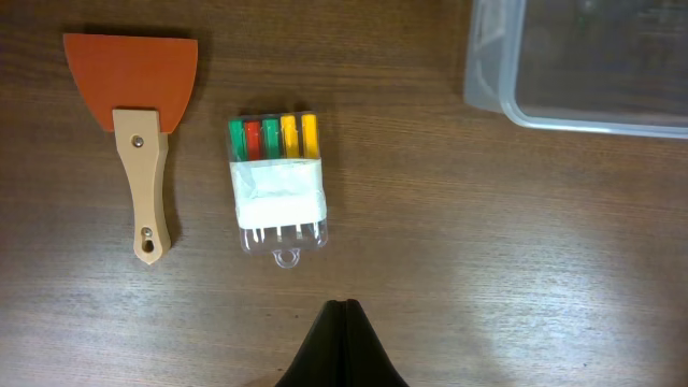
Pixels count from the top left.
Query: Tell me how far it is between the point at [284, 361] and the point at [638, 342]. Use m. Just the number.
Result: 0.348
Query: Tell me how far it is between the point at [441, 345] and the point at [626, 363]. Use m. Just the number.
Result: 0.189
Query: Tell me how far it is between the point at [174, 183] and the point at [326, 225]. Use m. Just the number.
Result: 0.133
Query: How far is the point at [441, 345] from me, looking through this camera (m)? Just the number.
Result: 0.338
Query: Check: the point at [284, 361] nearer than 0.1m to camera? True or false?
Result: false
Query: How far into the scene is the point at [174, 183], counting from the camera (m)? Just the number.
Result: 0.295
